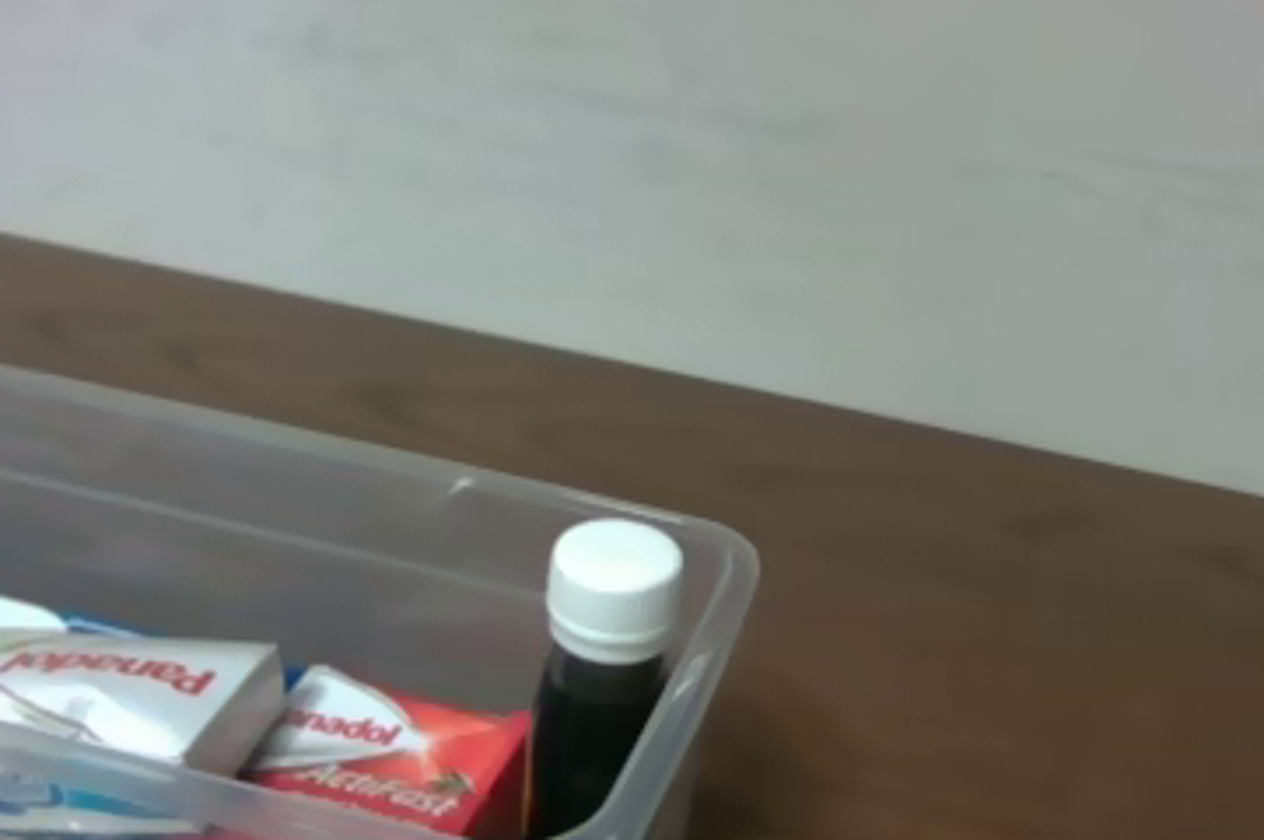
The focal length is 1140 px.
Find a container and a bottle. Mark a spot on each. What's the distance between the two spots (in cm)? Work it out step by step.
Container: pixel (176, 519), depth ≈ 34.2 cm
Bottle: pixel (614, 568), depth ≈ 25.0 cm
Gap across the image ≈ 14.8 cm
Depth gap = 34.2 − 25.0 = 9.2 cm
Straight-line distance = √(gap across the image² + depth gap²) = √(14.8² + 9.2²) = 17.4 cm
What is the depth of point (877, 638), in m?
0.446
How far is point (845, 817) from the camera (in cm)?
35.7
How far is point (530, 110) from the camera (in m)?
0.594
